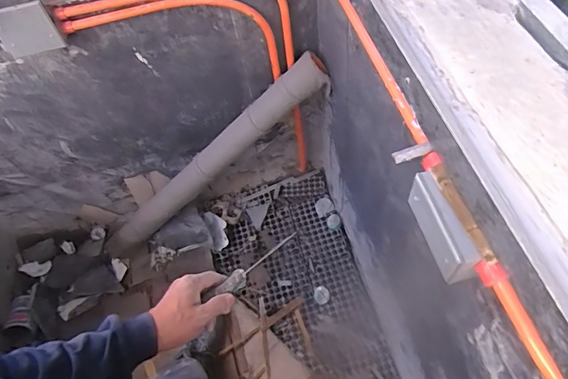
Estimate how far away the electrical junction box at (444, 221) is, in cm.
51.4
